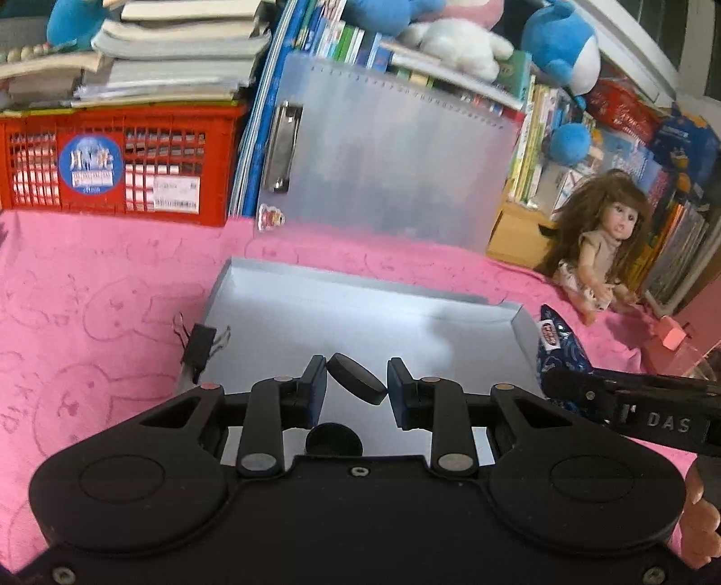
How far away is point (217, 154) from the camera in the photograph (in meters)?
0.33

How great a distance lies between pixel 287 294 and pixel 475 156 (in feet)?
1.01

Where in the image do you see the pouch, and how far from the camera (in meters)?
[561, 346], 0.180 meters

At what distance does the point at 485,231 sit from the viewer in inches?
18.22

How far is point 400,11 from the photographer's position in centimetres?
32.7

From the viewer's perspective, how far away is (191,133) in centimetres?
30.7

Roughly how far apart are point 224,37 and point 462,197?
0.36m

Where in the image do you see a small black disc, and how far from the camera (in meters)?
[357, 379], 0.135 meters

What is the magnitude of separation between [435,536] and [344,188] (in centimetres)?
38.3

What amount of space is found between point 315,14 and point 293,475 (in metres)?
0.39

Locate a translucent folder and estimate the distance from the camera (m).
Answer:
(383, 153), 0.383 m

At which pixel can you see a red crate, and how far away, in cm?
(112, 166), 30.4 cm

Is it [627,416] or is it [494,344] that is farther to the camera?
[494,344]

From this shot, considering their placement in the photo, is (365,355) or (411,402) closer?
(411,402)

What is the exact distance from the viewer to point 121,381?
0.18 metres

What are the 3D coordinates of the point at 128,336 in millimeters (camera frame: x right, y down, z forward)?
(-174, 40, 208)

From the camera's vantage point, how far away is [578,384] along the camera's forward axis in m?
0.15

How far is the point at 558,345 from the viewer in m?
0.18

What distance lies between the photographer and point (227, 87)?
0.901 ft

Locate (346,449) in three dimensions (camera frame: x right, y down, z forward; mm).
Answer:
(-7, 98, 182)

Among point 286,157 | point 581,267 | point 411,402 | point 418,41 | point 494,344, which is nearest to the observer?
point 411,402

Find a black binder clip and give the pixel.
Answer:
[198, 344]

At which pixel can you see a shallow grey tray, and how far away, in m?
(288, 274), 0.284 m
